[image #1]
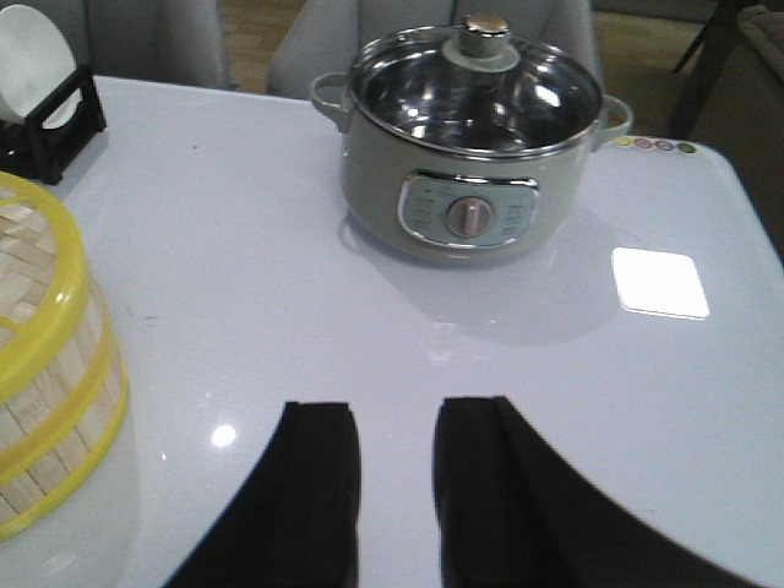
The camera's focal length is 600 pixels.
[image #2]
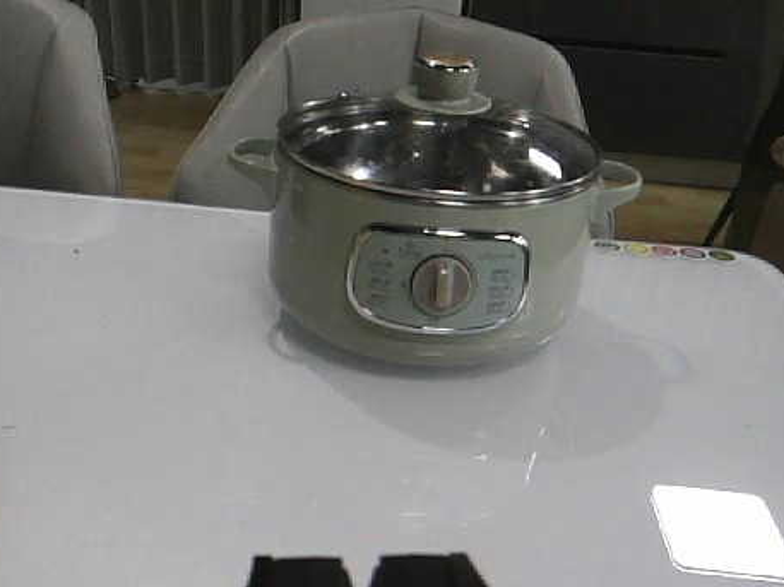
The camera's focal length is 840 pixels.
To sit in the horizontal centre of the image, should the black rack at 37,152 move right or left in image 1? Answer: Right
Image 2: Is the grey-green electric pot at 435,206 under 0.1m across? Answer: No
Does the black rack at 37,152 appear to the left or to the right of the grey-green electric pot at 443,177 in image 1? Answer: Left
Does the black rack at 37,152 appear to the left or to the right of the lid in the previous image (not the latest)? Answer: Left
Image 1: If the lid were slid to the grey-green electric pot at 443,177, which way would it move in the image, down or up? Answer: Down
